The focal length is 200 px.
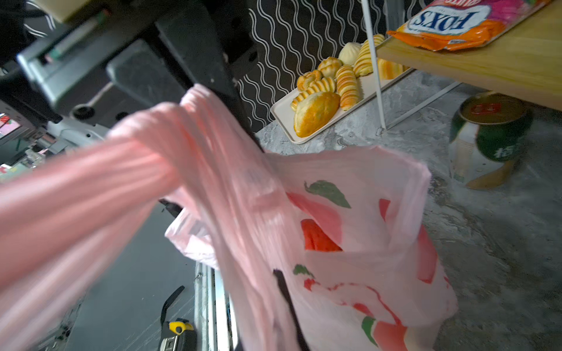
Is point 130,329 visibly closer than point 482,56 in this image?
No

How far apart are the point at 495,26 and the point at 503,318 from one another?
0.282 metres

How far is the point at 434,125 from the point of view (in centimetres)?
37.2

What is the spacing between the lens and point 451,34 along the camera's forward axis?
9.00 inches

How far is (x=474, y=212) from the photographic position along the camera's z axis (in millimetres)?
266

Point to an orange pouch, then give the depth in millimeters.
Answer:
(456, 21), 231 millimeters

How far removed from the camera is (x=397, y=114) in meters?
0.431

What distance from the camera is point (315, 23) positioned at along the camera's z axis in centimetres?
60.8

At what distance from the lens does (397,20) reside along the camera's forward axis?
647 millimetres

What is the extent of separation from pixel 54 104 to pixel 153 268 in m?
0.546

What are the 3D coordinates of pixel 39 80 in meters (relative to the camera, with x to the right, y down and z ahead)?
(-0.090, -0.033, 0.076)

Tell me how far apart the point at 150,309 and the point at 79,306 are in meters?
0.324

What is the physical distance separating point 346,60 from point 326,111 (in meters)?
0.246

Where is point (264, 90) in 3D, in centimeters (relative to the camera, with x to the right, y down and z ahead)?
(-2.1, -25.6, 67.4)

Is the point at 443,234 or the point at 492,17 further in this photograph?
the point at 443,234

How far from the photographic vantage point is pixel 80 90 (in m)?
0.077

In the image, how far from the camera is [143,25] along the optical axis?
0.076 metres

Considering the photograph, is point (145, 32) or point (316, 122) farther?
point (316, 122)
